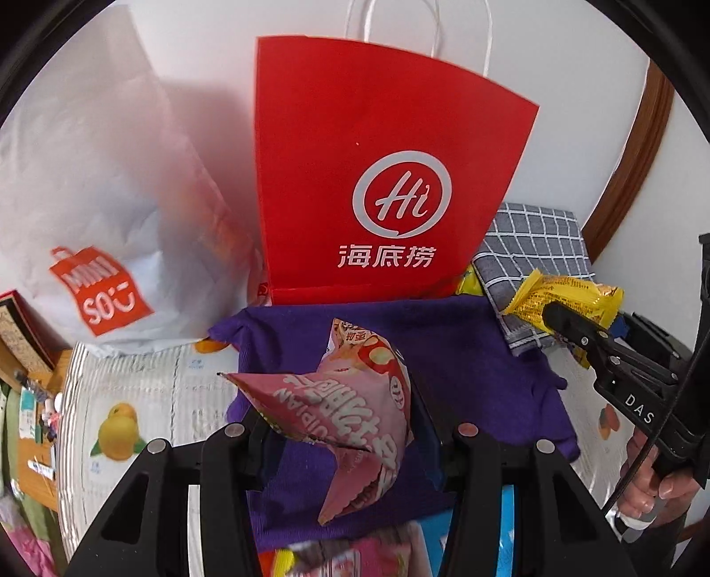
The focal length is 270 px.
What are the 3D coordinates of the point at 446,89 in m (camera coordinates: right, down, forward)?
(0.066, -0.150, 0.134)

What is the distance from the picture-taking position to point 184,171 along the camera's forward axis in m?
0.160

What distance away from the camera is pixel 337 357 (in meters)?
0.108

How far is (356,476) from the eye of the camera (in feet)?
0.254

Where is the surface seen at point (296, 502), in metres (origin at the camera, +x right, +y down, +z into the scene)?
(-0.041, 0.150, 0.170)

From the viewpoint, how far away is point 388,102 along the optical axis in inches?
5.48

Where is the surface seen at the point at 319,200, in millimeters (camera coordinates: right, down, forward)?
(-23, -81, 194)

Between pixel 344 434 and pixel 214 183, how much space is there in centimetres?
27.5

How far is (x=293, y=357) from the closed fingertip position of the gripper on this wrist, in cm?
14.8

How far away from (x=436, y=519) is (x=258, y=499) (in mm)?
128

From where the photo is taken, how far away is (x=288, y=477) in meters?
0.187

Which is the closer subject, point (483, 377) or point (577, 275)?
point (483, 377)

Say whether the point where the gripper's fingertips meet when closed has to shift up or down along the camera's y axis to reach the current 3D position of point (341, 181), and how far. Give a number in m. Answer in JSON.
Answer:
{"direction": "up", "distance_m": 0.126}

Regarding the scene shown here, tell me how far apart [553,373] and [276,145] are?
35.6cm

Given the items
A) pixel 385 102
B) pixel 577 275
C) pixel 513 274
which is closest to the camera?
pixel 385 102

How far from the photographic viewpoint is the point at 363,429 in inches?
3.07

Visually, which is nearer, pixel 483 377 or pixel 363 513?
pixel 363 513

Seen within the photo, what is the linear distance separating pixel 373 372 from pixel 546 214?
49.2cm

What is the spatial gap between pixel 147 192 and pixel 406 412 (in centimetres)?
18.5

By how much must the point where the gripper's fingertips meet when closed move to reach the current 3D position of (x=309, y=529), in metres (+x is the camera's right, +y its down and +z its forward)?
(-0.029, 0.123, 0.015)

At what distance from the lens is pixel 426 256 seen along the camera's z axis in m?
0.262

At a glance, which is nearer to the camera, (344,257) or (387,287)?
(344,257)

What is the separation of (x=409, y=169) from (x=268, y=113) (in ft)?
0.358

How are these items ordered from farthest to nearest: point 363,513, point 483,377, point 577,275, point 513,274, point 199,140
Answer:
point 577,275 → point 513,274 → point 483,377 → point 199,140 → point 363,513

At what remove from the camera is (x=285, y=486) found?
178 millimetres

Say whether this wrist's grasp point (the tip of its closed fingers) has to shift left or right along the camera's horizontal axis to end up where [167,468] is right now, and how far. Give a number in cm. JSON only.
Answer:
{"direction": "left", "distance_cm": 5.1}

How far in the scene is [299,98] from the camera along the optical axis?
12.8 cm
